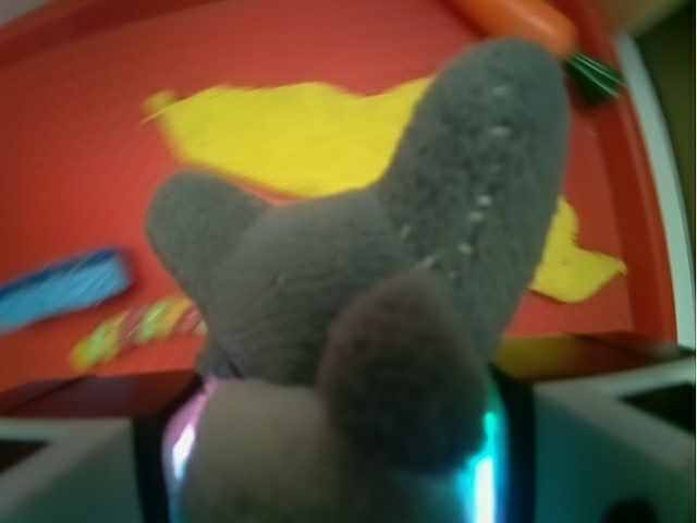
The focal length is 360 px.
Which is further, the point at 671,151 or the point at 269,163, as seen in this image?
the point at 671,151

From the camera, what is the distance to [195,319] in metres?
0.168

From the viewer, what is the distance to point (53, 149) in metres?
0.175

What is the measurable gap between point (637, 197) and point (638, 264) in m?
0.036

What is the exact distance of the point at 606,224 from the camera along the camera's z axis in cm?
18.9

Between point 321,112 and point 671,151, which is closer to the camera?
point 321,112

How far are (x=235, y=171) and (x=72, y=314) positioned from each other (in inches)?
4.32

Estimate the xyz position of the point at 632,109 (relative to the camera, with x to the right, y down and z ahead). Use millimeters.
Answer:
(157, -82, 171)

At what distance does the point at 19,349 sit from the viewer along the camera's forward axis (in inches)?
6.85

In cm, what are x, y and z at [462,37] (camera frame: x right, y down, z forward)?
(7.0, -12.2, 18.4)

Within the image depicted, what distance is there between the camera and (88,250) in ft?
0.576

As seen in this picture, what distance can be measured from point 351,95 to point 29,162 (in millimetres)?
169

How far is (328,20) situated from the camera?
180mm

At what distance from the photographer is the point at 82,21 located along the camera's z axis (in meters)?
0.170

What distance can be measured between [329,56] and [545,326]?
0.181 meters

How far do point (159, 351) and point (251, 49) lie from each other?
0.523 ft

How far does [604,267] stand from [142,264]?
0.790 ft

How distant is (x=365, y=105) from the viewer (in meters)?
0.169

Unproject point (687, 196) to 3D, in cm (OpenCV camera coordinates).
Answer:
(21.9, -4.3, 19.6)

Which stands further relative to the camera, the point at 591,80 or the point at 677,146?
the point at 677,146

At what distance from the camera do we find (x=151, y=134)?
17.7 cm
